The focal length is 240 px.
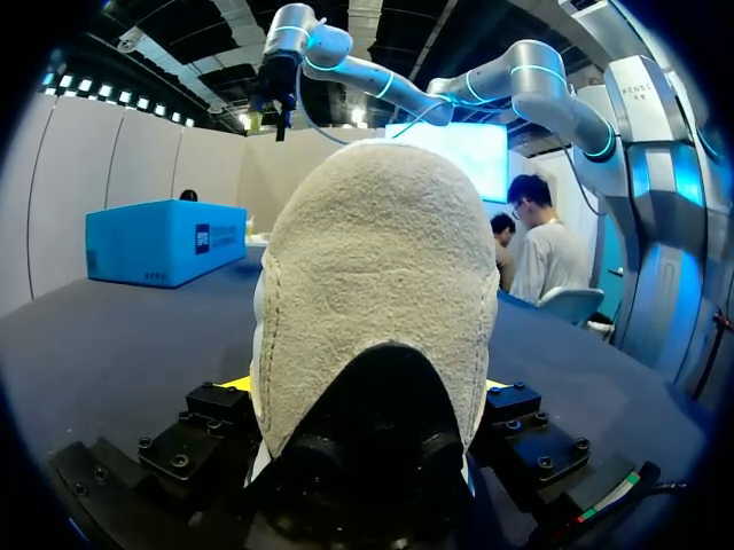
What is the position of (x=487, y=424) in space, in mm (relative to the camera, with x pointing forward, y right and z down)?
(62, 41, 48)

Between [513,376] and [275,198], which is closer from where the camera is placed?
[513,376]

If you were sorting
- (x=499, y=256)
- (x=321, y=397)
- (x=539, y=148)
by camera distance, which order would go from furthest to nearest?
(x=539, y=148)
(x=499, y=256)
(x=321, y=397)

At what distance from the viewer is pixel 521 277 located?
2.518ft

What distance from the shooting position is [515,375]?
0.548ft

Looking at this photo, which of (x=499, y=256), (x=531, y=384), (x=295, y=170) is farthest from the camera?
(x=295, y=170)

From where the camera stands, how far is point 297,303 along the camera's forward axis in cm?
6.0

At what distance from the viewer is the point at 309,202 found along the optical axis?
0.213 feet

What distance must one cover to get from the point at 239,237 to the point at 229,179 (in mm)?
2238

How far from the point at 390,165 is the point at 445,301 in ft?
0.133

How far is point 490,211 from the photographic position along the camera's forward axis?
173.3 centimetres

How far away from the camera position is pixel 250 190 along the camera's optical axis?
2.347 metres

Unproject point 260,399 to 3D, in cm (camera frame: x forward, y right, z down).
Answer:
(5.9, -3.0, 3.4)

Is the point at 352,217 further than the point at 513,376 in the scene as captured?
No

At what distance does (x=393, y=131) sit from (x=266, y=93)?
180.5 cm

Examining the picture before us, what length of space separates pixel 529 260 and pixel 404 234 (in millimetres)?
899

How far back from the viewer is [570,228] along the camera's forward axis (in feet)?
6.677

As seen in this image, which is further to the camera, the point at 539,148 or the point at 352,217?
the point at 539,148

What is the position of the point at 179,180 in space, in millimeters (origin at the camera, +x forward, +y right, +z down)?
(1723, -1832, -989)

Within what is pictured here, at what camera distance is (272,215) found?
2.385 meters

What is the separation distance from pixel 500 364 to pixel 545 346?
0.092 metres

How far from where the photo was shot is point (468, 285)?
63 millimetres

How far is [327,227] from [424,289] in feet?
0.099
